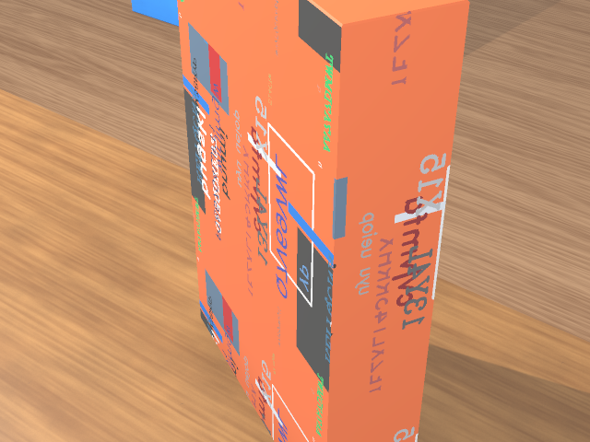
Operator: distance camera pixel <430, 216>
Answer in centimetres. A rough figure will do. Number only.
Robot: 41
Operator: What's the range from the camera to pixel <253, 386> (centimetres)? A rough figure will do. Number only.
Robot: 56
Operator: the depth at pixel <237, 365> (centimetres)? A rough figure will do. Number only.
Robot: 59
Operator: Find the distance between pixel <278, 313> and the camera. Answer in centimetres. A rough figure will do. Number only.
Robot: 48
